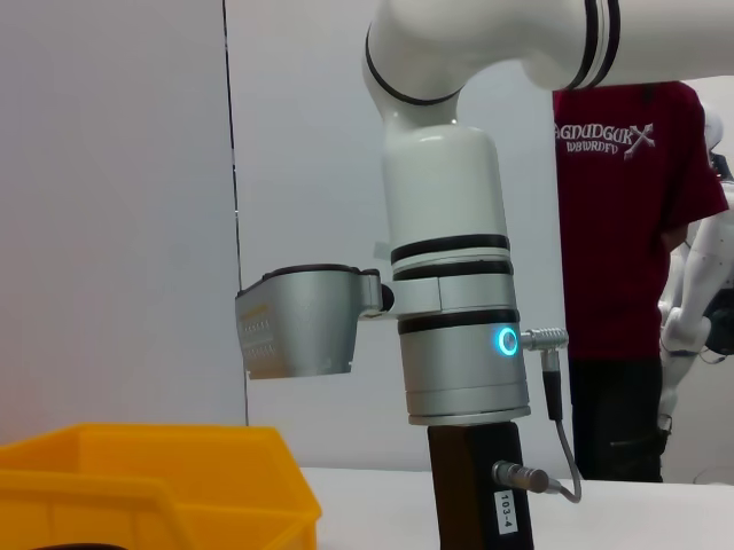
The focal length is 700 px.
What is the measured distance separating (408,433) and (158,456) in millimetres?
369

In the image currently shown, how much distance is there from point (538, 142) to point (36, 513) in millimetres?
629

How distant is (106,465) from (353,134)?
0.483 m

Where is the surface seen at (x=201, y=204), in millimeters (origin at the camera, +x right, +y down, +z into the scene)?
(-189, -88, 839)

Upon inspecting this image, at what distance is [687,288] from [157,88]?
60.54 inches

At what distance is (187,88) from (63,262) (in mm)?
292

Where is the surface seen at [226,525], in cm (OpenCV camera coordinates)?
(-10.0, 18.6, 52.8)

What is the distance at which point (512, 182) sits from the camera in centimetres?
81.7

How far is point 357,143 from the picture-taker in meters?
0.863

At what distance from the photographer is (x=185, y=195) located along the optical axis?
0.809 meters

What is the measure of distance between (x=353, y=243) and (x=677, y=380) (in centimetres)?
130.2

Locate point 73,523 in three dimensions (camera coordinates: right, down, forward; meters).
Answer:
(-0.174, 0.150, 0.430)

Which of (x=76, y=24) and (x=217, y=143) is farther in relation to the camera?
(x=217, y=143)

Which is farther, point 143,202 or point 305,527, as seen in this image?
point 143,202

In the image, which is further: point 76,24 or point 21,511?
point 76,24

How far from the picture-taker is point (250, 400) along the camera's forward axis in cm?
90.6

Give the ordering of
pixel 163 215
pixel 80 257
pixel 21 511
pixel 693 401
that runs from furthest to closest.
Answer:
pixel 693 401 → pixel 163 215 → pixel 80 257 → pixel 21 511

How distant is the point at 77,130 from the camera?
64.9 centimetres

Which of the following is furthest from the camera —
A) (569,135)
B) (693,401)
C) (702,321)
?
(693,401)

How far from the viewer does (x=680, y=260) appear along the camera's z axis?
80.34 inches

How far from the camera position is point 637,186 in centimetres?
118.6

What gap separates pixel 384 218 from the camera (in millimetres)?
856

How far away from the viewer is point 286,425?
35.19 inches
